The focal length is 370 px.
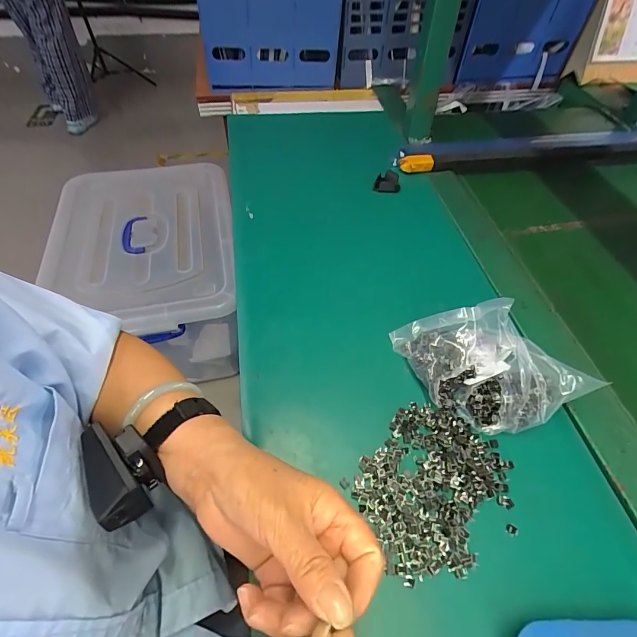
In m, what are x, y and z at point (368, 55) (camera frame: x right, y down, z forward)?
(0.106, -0.554, 0.770)

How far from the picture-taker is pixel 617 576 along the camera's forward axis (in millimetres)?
273

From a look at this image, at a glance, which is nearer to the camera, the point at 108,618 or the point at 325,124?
the point at 108,618

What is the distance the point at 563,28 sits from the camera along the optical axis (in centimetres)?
77.9

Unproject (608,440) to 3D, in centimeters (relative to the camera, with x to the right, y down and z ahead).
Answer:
(26.2, 11.0, 33.1)

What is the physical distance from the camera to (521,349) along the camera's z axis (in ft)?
1.06

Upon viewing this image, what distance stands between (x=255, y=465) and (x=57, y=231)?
1.08 m

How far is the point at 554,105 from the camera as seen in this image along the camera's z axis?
817mm

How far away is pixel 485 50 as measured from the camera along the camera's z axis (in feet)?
2.60

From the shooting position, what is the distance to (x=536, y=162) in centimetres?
60.2

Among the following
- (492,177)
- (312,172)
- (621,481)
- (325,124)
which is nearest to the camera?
(621,481)

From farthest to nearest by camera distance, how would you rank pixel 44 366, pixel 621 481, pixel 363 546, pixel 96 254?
pixel 96 254, pixel 621 481, pixel 44 366, pixel 363 546

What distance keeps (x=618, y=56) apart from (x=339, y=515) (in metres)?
1.08

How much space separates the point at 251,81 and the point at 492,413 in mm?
777

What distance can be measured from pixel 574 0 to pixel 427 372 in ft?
2.98

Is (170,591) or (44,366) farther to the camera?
(170,591)

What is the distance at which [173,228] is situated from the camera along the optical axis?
1031mm

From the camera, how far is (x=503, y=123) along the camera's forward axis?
2.715ft

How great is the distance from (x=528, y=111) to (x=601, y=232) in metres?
0.44

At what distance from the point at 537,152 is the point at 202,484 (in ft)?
2.23

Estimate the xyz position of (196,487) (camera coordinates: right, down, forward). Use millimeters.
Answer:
(-79, 109, 236)

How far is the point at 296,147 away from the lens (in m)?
0.79
